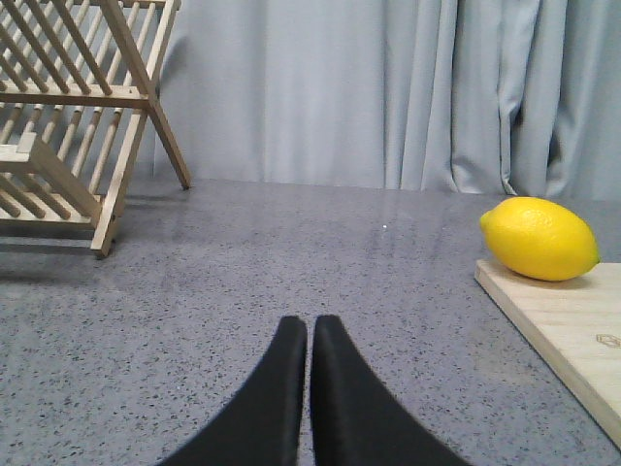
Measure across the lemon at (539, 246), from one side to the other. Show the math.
Real size ≈ 6.5 cm
Edge pixels: (539, 198), (539, 279)
Apparent size = 279 − 198 = 81 px
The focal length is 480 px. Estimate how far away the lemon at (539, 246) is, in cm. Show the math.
Depth = focal length × real size / apparent size = 480 × 6.5 / 81 = 38.5 cm
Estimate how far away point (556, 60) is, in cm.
69.2
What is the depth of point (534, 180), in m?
0.76
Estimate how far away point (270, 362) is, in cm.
8.9
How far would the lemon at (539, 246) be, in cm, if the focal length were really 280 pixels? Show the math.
Depth = focal length × real size / apparent size = 280 × 6.5 / 81 = 22.5 cm
